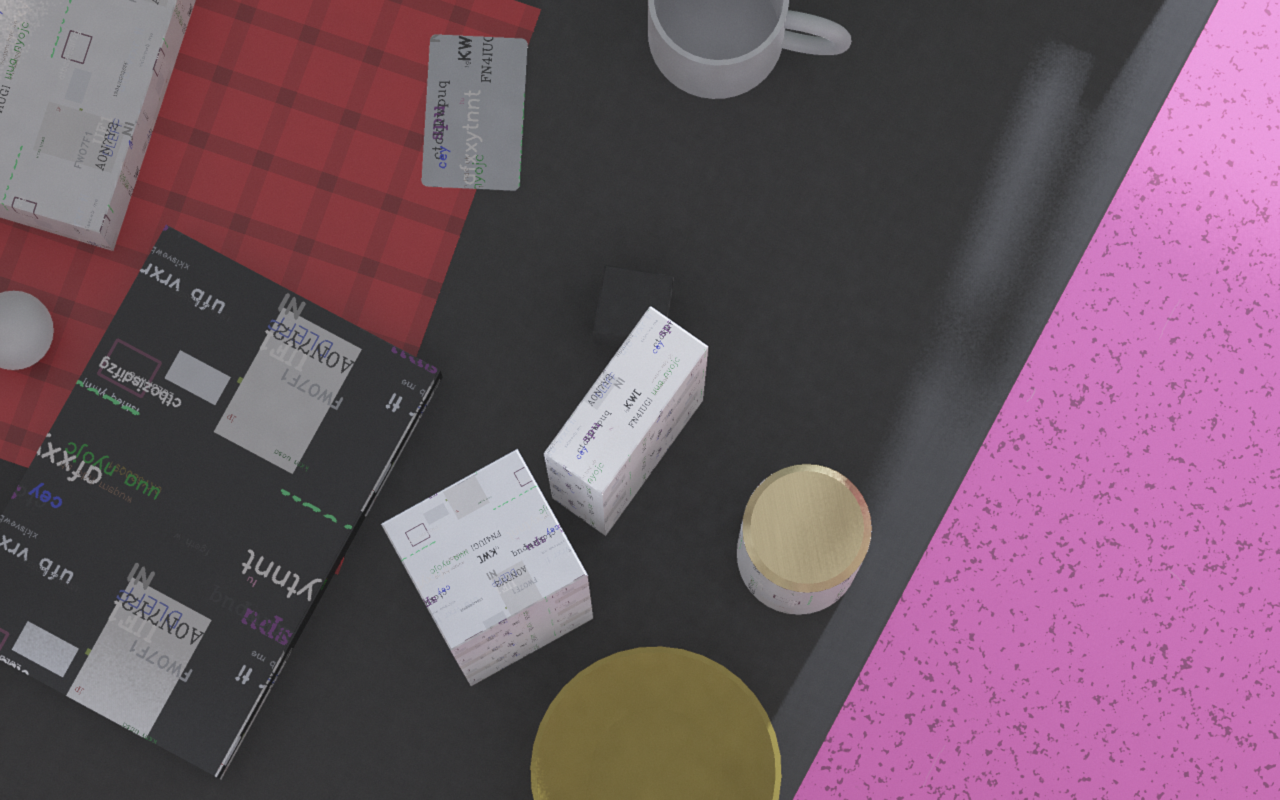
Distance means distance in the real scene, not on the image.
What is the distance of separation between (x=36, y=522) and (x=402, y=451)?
201mm

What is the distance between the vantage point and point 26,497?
2.023m

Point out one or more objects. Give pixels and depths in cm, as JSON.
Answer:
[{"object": "book", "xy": [199, 498], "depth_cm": 202.2}, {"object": "can", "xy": [803, 538], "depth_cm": 192.1}]

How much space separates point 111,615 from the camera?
79.24 inches

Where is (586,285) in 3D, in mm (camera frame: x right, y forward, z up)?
(-29, 2065, 63)

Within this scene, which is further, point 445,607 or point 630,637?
point 630,637

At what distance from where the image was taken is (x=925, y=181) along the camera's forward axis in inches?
81.66

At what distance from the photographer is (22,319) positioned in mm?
2020

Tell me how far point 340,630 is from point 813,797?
70.6 cm

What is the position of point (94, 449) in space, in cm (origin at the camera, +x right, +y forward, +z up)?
(-29.4, 202.7, -2.7)

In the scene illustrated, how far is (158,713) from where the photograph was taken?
6.576 feet

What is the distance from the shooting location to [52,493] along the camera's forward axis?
79.64 inches

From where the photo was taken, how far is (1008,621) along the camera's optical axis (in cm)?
268.2

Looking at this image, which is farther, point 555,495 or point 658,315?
point 555,495

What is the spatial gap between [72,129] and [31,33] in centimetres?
5.8

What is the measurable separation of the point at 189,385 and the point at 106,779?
217 mm

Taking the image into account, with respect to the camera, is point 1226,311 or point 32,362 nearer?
point 32,362

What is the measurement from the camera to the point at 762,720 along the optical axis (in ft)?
6.546
